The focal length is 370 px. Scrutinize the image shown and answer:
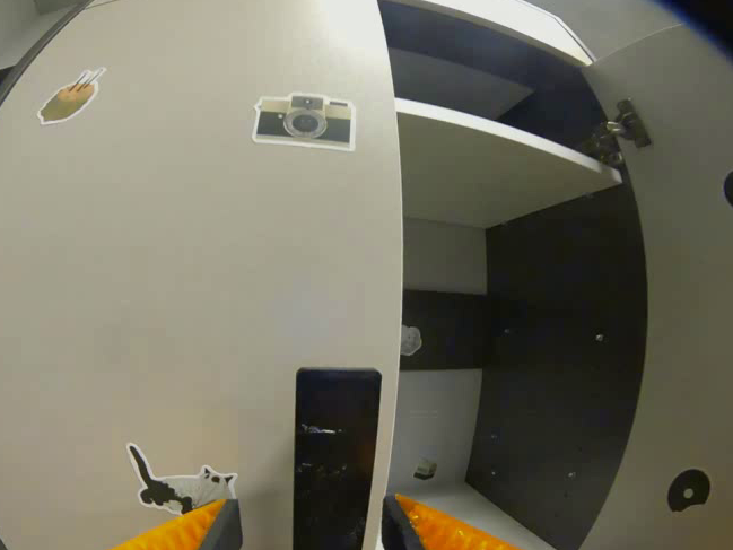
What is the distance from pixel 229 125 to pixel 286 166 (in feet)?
0.13

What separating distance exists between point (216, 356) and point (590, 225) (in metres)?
0.37

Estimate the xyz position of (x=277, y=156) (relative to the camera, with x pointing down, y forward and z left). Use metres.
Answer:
(-0.066, 0.162, 0.040)

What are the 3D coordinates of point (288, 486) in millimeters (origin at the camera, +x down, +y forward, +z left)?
(111, 139, 34)

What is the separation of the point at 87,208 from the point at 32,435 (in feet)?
0.44

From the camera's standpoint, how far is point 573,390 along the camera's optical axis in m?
0.32

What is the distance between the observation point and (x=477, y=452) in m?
0.47

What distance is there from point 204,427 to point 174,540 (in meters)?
0.06

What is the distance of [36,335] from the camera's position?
0.378ft

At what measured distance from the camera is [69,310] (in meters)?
0.12

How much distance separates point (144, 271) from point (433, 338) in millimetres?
414

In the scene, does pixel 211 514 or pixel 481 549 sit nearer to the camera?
pixel 481 549

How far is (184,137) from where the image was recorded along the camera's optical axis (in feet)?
0.50

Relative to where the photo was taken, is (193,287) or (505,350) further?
(505,350)

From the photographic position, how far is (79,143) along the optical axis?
13.4 centimetres

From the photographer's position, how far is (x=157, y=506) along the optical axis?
118mm

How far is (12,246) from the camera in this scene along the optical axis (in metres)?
0.12

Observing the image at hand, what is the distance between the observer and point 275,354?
147 mm

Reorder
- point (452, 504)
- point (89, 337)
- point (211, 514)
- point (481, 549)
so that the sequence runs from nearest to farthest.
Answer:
1. point (481, 549)
2. point (211, 514)
3. point (89, 337)
4. point (452, 504)

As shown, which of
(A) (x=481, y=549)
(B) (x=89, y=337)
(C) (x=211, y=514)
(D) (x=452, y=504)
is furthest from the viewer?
(D) (x=452, y=504)

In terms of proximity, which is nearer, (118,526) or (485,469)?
(118,526)

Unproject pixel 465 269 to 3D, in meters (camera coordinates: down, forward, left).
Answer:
(-0.013, 0.515, -0.145)

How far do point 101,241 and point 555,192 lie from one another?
1.306ft
